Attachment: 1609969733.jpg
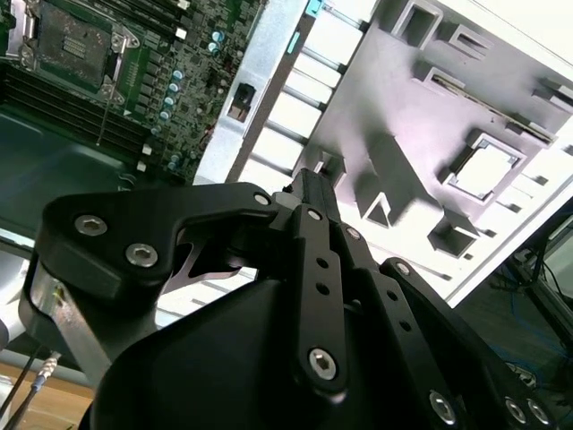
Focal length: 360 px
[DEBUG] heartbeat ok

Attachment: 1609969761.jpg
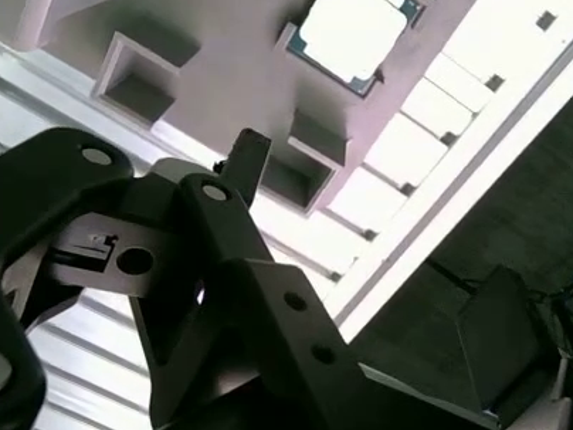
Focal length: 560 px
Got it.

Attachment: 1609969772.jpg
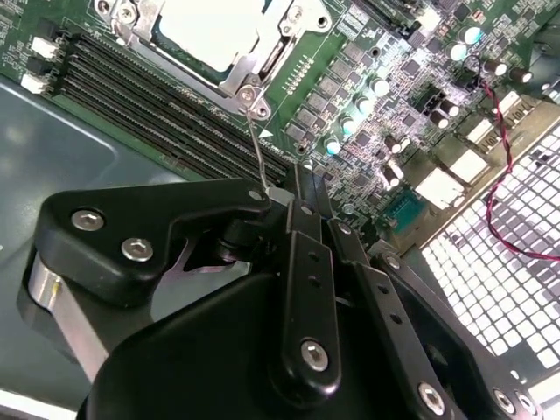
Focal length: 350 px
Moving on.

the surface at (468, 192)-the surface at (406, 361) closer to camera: the surface at (406, 361)
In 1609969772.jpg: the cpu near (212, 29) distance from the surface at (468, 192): 162 millimetres
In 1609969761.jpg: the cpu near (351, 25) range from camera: 282 millimetres
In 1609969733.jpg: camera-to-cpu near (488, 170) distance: 358 millimetres
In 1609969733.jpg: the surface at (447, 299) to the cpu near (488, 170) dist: 204 millimetres
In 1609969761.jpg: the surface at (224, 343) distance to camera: 94 millimetres
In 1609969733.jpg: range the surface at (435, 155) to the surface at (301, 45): 176 millimetres
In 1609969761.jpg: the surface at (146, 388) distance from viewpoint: 448 millimetres
